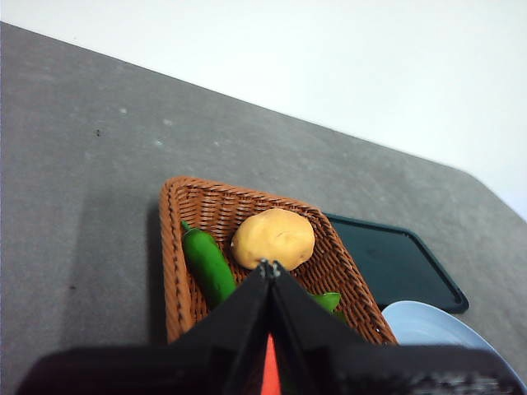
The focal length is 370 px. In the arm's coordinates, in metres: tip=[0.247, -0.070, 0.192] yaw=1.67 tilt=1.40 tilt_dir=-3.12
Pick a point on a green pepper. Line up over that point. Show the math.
Green pepper: at (207, 263)
Going straight down, the gripper lands: below the image
Error right in the image ≈ 0.003 m
Error up in the image ≈ 0.150 m
Image right, in the arm's axes = (cos(yaw), sin(yaw)) = (cos(1.67), sin(1.67)) = (-0.099, 0.995)
Image up, in the arm's axes = (-sin(yaw), cos(yaw)) = (-0.995, -0.099)
Move = error right × image right + error up × image up = 0.003 × (-0.099, 0.995) + 0.150 × (-0.995, -0.099) = (-0.150, -0.012) m
Target = tip + move = (0.247, -0.070) + (-0.150, -0.012) = (0.097, -0.082) m
Length of the move = √((-0.150)² + (-0.012)²) = 0.150 m
Already lined up (within 0.02 m)? 0.150 ≥ 0.02, so no
